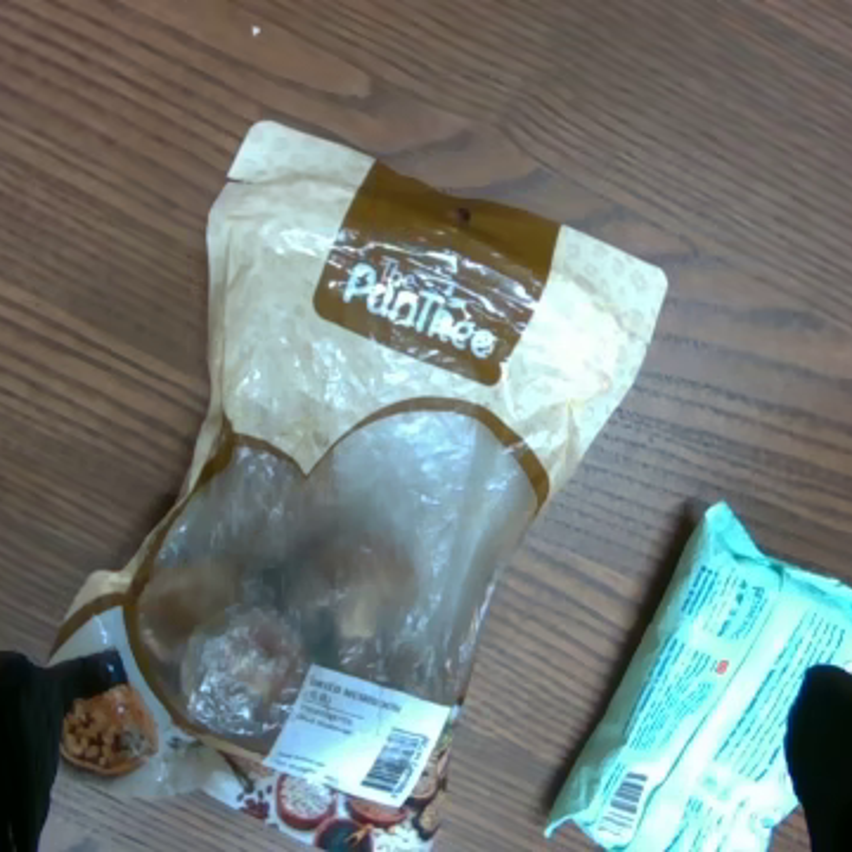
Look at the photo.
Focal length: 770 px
**Which way must you shift to be aligned with the mint-green packet at <680, 784>: left or right? Answer in JSON.**
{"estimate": "right"}

**depth of the mint-green packet at <680, 784>
In cm, please. Answer in JSON.**
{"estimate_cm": 26.2}

**Teleop check — nudging the hand 7 cm forward, would it still be short of the snack pouch at <431, 323>? Answer in JSON.**
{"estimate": true}

**Up-down offset from the TCP line to the mint-green packet at <680, 784>, per the wrist camera? In cm, please. Answer in JSON. Count up as positive.**
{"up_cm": -15.3}

**distance left right from fingers to the snack pouch at <431, 323>? In cm, please. Answer in JSON. Positive means right.**
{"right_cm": 0.5}

